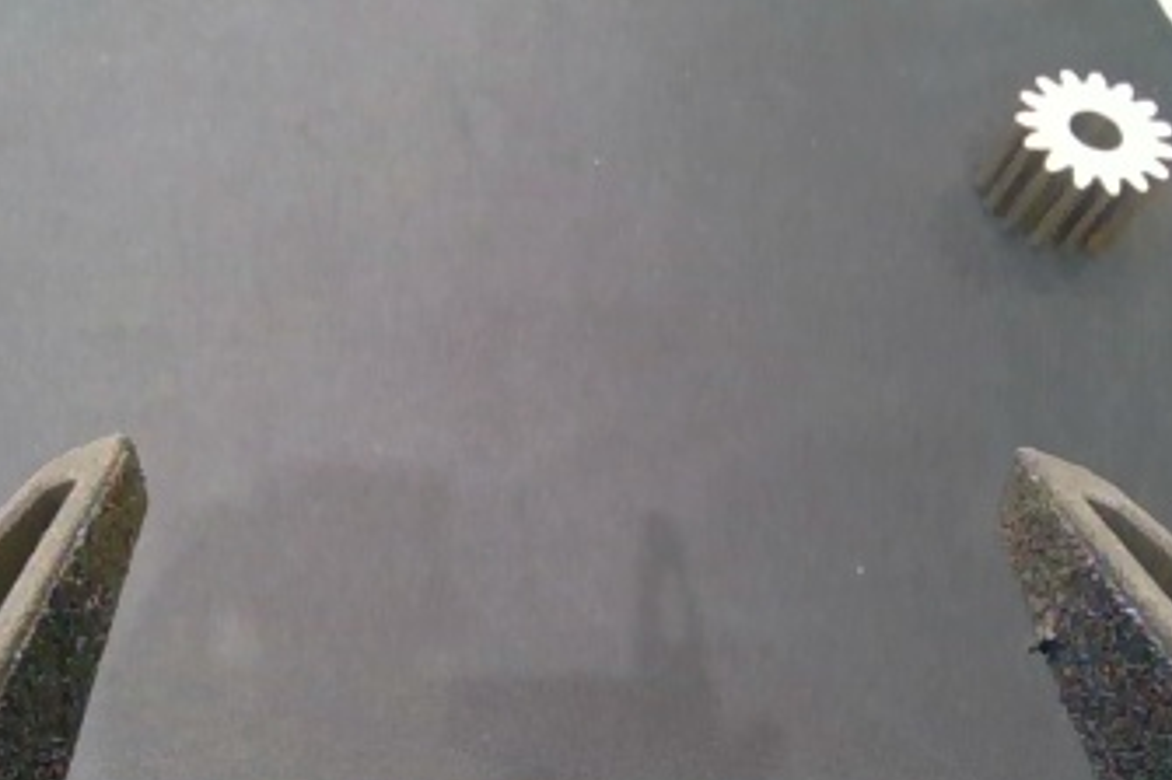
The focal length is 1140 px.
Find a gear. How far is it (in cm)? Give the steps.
Location: (1079, 173)
Endpoints: (1025, 232), (1128, 87)
Apparent span = sqrt((1128 - 1025)^2 + (232 - 87)^2) = 178 px
Actual span: about 4.6 cm
Depth = focal length * actual span / apparent span = 1140 * 4.6 / 178 = 29.5 cm
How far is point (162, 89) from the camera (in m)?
0.308
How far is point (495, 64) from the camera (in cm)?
32.2
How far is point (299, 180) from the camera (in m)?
0.299
